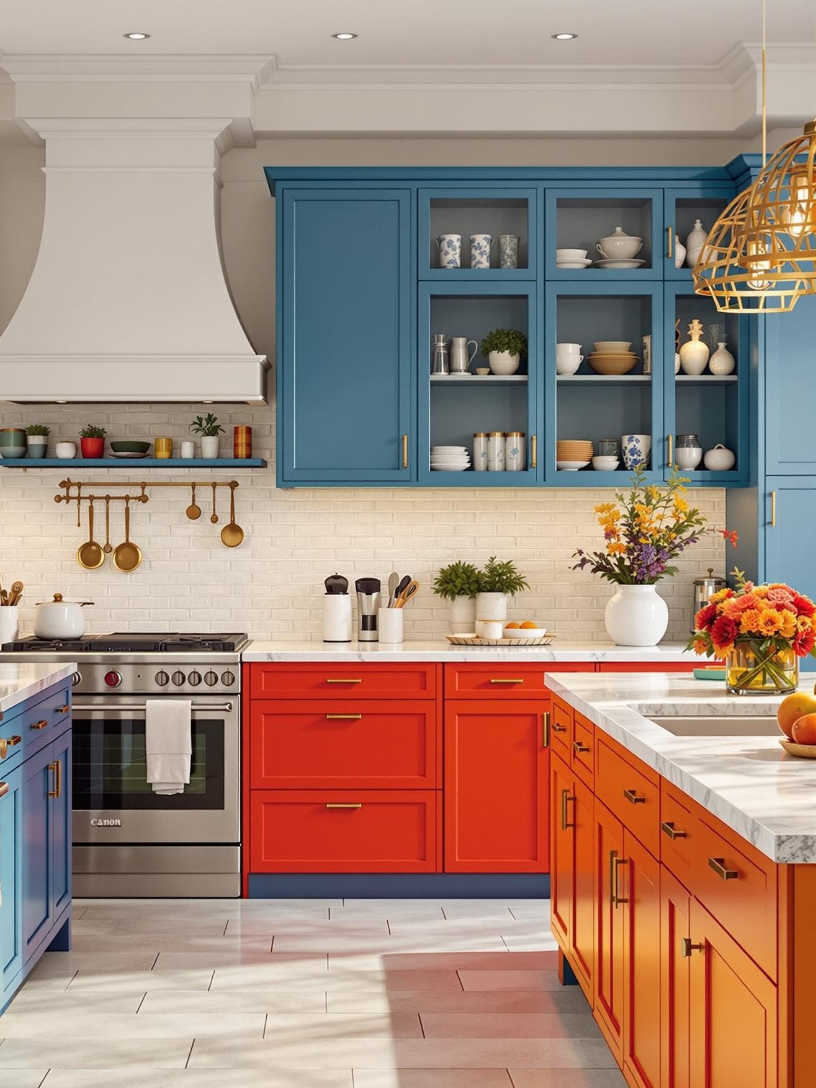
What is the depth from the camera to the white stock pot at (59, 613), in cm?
602.3
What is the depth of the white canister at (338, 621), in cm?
614.5
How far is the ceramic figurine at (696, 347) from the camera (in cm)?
620.7
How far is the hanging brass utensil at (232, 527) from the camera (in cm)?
646.9
